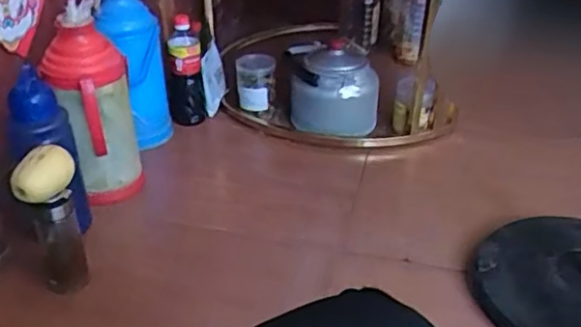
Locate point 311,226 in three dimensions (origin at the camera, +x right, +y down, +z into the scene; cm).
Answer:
(4.2, 12.5, 119.8)

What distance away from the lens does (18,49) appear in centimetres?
112.1

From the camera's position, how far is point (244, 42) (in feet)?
6.24

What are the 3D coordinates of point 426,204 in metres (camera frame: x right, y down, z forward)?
(0.283, 0.086, 1.256)

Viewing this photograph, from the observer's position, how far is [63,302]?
1.04 metres

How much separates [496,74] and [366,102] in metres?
0.32

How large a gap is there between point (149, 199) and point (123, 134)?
0.22 m

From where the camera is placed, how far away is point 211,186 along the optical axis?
4.364 ft

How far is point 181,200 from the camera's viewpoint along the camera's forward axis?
4.302ft

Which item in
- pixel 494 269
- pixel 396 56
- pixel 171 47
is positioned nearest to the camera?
pixel 494 269

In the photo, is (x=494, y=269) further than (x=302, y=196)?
No

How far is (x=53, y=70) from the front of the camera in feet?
3.51

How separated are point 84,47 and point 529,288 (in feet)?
2.87

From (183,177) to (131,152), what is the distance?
0.22m

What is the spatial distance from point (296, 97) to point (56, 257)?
677 mm

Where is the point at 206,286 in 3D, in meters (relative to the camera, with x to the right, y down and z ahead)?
(-0.147, 0.216, 1.054)

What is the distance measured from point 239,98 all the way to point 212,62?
0.12 m

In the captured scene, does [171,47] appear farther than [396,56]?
No

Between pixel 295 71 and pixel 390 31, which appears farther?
pixel 390 31

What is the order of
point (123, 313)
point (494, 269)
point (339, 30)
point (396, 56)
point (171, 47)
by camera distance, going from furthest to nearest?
point (339, 30)
point (396, 56)
point (171, 47)
point (494, 269)
point (123, 313)

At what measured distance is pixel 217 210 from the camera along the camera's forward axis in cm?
127.2

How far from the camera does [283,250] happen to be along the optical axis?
1.14 meters

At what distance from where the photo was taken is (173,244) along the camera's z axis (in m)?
1.16
